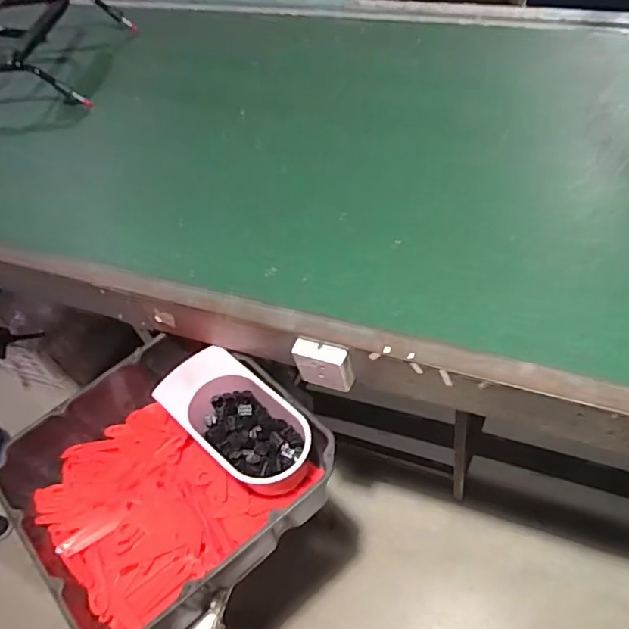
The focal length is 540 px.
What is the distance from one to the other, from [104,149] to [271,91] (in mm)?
388

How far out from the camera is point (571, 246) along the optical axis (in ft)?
2.907

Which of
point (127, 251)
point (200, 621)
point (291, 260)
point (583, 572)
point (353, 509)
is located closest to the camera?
point (200, 621)

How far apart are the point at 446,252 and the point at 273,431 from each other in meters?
0.435

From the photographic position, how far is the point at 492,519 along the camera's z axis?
1.321 metres

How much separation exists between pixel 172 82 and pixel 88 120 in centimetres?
20.9

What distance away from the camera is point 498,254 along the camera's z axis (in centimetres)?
92.3

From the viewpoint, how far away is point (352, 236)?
3.279ft

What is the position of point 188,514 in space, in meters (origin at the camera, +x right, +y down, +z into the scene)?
(-0.199, 0.322, 0.850)

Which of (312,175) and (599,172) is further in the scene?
(312,175)

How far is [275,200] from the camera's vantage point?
3.653 ft

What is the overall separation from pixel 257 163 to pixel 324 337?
0.513 metres

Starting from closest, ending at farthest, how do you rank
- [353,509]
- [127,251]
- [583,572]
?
[127,251] → [583,572] → [353,509]

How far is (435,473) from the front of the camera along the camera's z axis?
1396 millimetres

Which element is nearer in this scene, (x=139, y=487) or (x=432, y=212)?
(x=139, y=487)

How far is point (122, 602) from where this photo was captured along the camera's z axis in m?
0.776

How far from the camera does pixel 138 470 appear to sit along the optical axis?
92.1 cm

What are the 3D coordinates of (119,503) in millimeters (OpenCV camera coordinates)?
(-315, 313, 884)

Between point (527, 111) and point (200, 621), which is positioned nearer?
point (200, 621)

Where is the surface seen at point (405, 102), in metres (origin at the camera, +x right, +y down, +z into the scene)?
(0.207, -0.458, 1.242)

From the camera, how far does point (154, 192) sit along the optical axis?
1.204 metres

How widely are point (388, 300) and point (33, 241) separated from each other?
713 millimetres

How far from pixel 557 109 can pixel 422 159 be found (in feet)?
0.989
